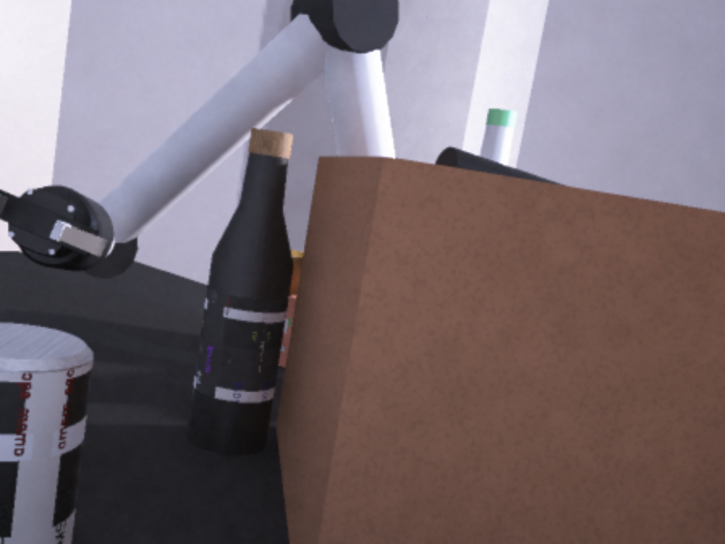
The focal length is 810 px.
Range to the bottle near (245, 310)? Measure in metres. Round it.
The depth of the bottle near (245, 310) is 0.56 metres.
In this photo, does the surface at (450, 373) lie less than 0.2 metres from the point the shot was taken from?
no
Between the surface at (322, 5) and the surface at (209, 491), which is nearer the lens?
In this photo, of the surface at (209, 491) and the surface at (322, 5), the one closer to the camera is the surface at (209, 491).
